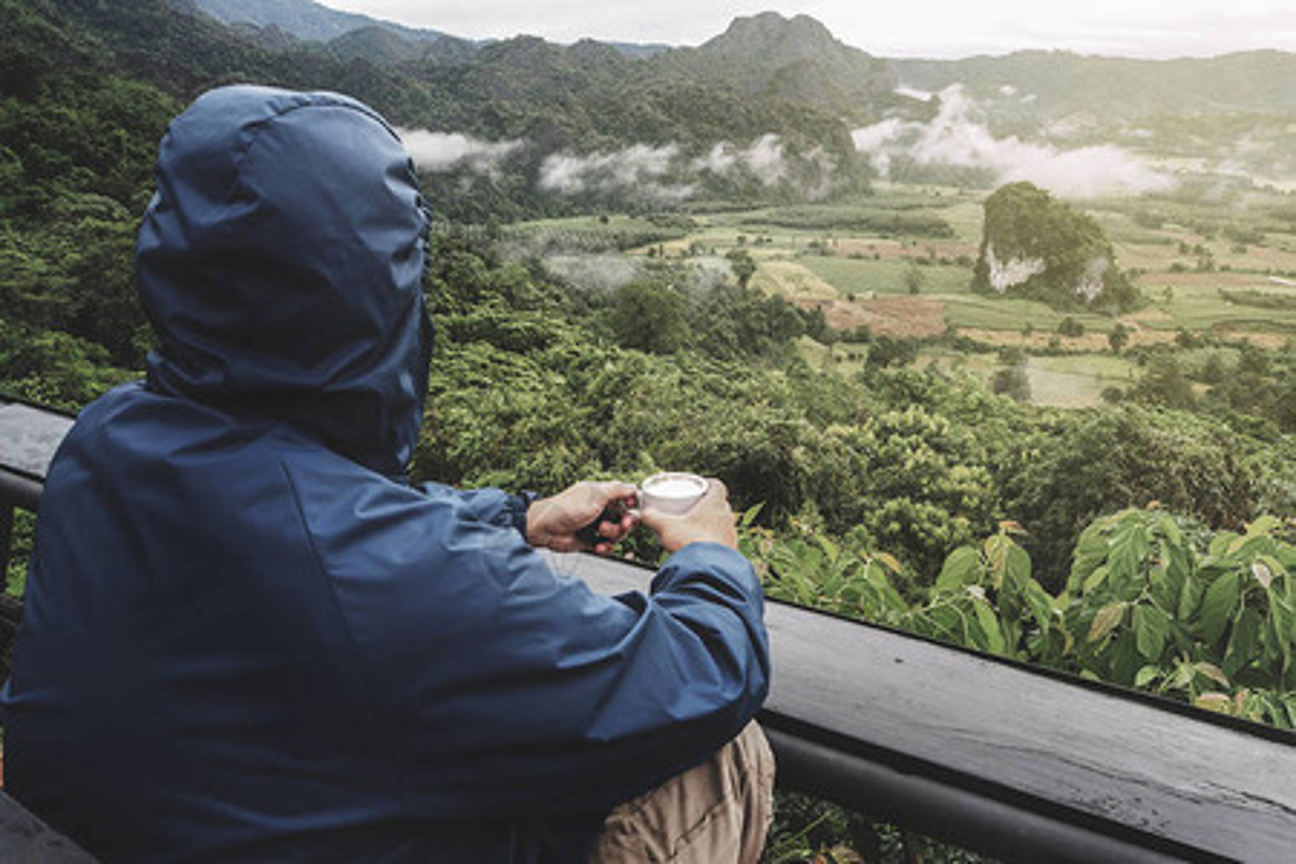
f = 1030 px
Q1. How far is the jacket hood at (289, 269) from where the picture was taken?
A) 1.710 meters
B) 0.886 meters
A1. B) 0.886 meters

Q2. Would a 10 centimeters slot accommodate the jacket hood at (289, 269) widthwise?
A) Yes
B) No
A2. B) No

